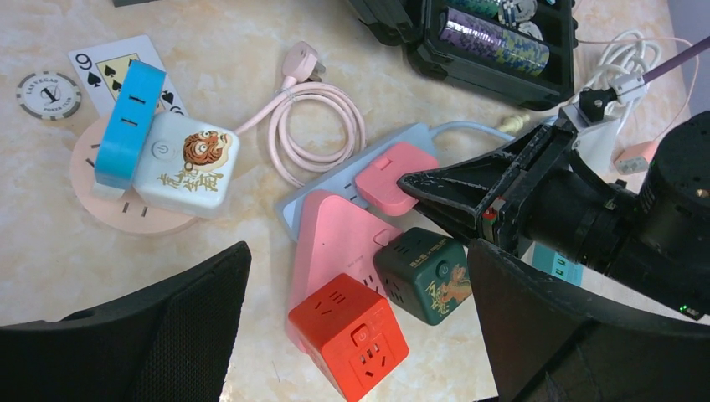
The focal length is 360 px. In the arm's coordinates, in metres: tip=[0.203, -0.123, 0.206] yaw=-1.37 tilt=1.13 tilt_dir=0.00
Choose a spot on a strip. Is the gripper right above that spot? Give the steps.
Strip: at (295, 211)
Where the gripper would land: (278, 266)
Gap right in the image ≈ 0.006 m
Gap up in the image ≈ 0.046 m
Image right, in the arm's axes = (cos(yaw), sin(yaw)) = (cos(-1.37), sin(-1.37)) = (0.199, -0.980)
Image up, in the arm's axes = (-sin(yaw), cos(yaw)) = (0.980, 0.199)
Move = gap right × image right + gap up × image up = 0.006 × (0.199, -0.980) + 0.046 × (0.980, 0.199) = (0.046, 0.003) m
Target = tip + move = (0.203, -0.123) + (0.046, 0.003) = (0.249, -0.120) m
Distance to move = √(0.046² + 0.003²) = 0.046 m
Lined up (within 0.02 m)? 0.046 ≥ 0.02, so no
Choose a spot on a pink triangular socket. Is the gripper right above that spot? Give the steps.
Pink triangular socket: at (335, 243)
Where the gripper would land: (278, 266)
Gap right in the image ≈ 0.036 m
Gap up in the image ≈ 0.017 m
Image right, in the arm's axes = (cos(yaw), sin(yaw)) = (cos(-1.37), sin(-1.37)) = (0.199, -0.980)
Image up, in the arm's axes = (-sin(yaw), cos(yaw)) = (0.980, 0.199)
Move = gap right × image right + gap up × image up = 0.036 × (0.199, -0.980) + 0.017 × (0.980, 0.199) = (0.024, -0.032) m
Target = tip + move = (0.203, -0.123) + (0.024, -0.032) = (0.227, -0.155) m
Distance to move = √(0.024² + (-0.032)²) = 0.040 m
Lined up (within 0.02 m)? 0.040 ≥ 0.02, so no
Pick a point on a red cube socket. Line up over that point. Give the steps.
Red cube socket: at (350, 335)
Where the gripper would land: (278, 266)
Gap right in the image ≈ 0.034 m
Gap up in the image ≈ -0.050 m
Image right, in the arm's axes = (cos(yaw), sin(yaw)) = (cos(-1.37), sin(-1.37)) = (0.199, -0.980)
Image up, in the arm's axes = (-sin(yaw), cos(yaw)) = (0.980, 0.199)
Move = gap right × image right + gap up × image up = 0.034 × (0.199, -0.980) + (-0.050) × (0.980, 0.199) = (-0.042, -0.043) m
Target = tip + move = (0.203, -0.123) + (-0.042, -0.043) = (0.161, -0.166) m
Distance to move = √((-0.042)² + (-0.043)²) = 0.060 m
Lined up already (within 0.02 m)? 0.060 ≥ 0.02, so no
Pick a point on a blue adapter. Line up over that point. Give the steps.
Blue adapter: at (127, 124)
Where the gripper would land: (278, 266)
Gap right in the image ≈ -0.102 m
Gap up in the image ≈ 0.062 m
Image right, in the arm's axes = (cos(yaw), sin(yaw)) = (cos(-1.37), sin(-1.37)) = (0.199, -0.980)
Image up, in the arm's axes = (-sin(yaw), cos(yaw)) = (0.980, 0.199)
Move = gap right × image right + gap up × image up = -0.102 × (0.199, -0.980) + 0.062 × (0.980, 0.199) = (0.040, 0.112) m
Target = tip + move = (0.203, -0.123) + (0.040, 0.112) = (0.243, -0.011) m
Distance to move = √(0.040² + 0.112²) = 0.119 m
Lined up already (within 0.02 m)? 0.119 ≥ 0.02, so no
